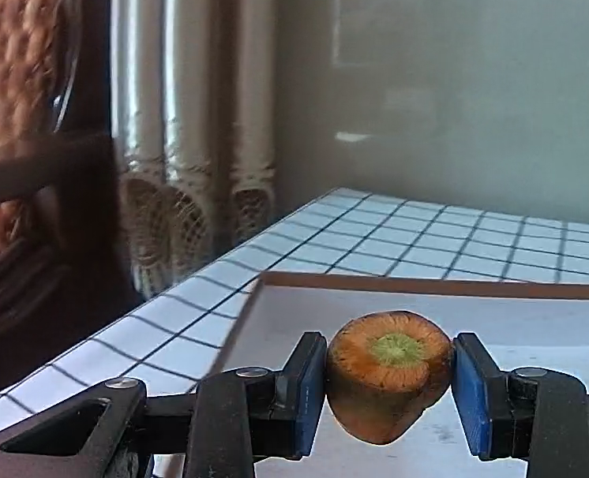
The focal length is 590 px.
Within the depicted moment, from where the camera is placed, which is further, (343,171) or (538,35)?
(343,171)

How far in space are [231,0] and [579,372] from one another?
0.573 m

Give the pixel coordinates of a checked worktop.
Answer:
[557,248]

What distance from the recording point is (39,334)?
74.2cm

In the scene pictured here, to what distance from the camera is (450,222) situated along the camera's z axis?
63.2 cm

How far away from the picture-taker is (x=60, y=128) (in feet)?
2.503

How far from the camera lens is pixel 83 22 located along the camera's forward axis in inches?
29.22

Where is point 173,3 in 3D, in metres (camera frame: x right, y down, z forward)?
(-0.150, -0.272, 0.648)

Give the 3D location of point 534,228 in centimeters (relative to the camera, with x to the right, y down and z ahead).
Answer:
(26.4, -1.0, 61.4)

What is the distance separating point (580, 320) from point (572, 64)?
0.377m

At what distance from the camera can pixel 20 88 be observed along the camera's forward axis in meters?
0.774

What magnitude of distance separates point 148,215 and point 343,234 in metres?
0.282

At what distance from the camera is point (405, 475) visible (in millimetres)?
270

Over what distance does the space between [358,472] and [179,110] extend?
519 mm

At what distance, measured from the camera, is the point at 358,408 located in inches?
5.32

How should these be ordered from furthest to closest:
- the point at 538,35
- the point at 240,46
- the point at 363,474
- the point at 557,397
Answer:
the point at 240,46
the point at 538,35
the point at 363,474
the point at 557,397

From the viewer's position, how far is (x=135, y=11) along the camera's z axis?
2.190 feet

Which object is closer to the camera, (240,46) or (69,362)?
(69,362)

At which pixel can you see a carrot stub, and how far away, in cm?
(389, 375), 13.3 cm
